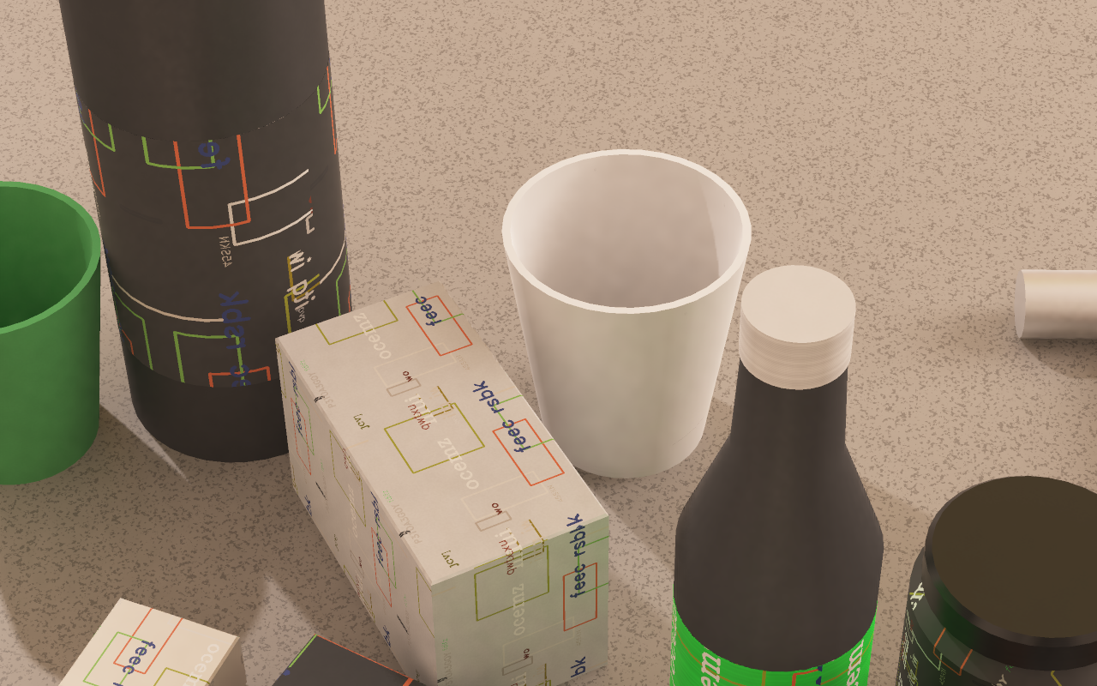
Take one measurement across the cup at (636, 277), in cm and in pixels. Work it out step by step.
Physical size ≈ 11.9 cm
Edge pixels: (608, 150), (677, 463)
Size in the image = √((677 − 608)² + (463 − 150)²) = 321 px
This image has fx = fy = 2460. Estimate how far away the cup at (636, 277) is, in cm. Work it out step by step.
Depth = focal length × physical size / size in the image = 2460 × 11.9 / 321 = 91.2 cm
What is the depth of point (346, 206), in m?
1.030
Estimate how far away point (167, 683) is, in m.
0.815
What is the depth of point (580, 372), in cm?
87.1
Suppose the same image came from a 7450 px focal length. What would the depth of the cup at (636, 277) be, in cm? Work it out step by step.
Depth = focal length × physical size / size in the image = 7450 × 11.9 / 321 = 276.2 cm
